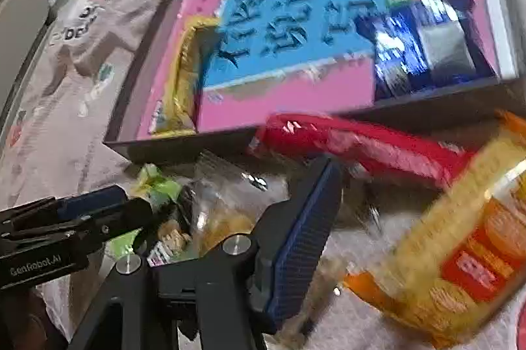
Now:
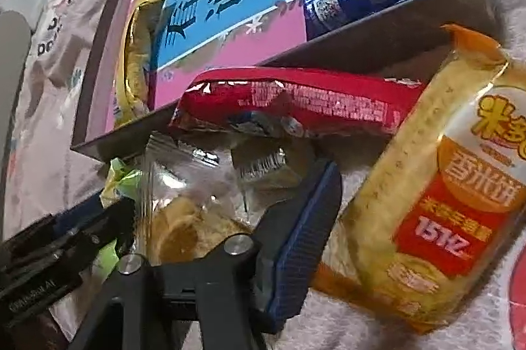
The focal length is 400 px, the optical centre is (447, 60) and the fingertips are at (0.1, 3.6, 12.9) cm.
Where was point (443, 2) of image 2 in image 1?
[495, 92]
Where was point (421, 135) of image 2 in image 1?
[472, 193]
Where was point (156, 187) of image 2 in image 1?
[206, 202]
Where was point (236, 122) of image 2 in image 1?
[308, 159]
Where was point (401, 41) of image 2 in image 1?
[454, 115]
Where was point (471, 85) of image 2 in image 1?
[513, 159]
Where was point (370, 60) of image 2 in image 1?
[425, 125]
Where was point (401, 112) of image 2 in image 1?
[451, 172]
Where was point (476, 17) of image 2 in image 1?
[518, 105]
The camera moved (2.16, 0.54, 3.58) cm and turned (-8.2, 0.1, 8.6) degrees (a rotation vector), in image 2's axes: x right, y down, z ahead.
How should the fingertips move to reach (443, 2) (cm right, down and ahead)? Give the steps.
Match in image 1: (495, 92)
Lens distortion: small
Corrected for the turn = (495, 92) rotated by (8.2, -0.1, -8.6) degrees = (494, 27)
Disparity in x = 494 - 443 = 51 px
Pixels from centre = 494 - 447 = 47 px
Depth = (focal length * move right - pixels from centre * move ahead) / disparity = (400 * 2.16 - 47 * 3.58) / 51 = (864 - 168.26) / 51 = 695.74 / 51 = 13.6 cm
Right of the camera = (x - centre x) * depth / focal length = (443 - 447) * 13.6 / 400 = -0.1 cm
Down from the camera = (y - centre y) * depth / focal length = (2 - 60) * 13.6 / 400 = -2.0 cm
Offset = (right, down, depth) - fingertips = (-0.1, -2.0, 13.6) - (0.1, 3.6, 12.9) = (-0.2, -5.6, 0.7) cm
Between the fingers? no
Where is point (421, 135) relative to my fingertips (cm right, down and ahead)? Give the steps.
Match in image 1: (472, 193)
Lens distortion: small
Corrected for the turn = (472, 193) rotated by (8.2, -0.1, -8.6) degrees = (485, 127)
Disparity in x = 485 - 421 = 64 px
Pixels from centre = 485 - 447 = 38 px
Depth = (focal length * move right - pixels from centre * move ahead) / disparity = (400 * 2.16 - 38 * 3.58) / 64 = (864 - 136.04) / 64 = 727.96 / 64 = 11.4 cm
Right of the camera = (x - centre x) * depth / focal length = (421 - 447) * 11.4 / 400 = -0.7 cm
Down from the camera = (y - centre y) * depth / focal length = (135 - 60) * 11.4 / 400 = 2.1 cm
Offset = (right, down, depth) - fingertips = (-0.7, 2.1, 11.4) - (0.1, 3.6, 12.9) = (-0.8, -1.5, -1.5) cm
Between the fingers? no
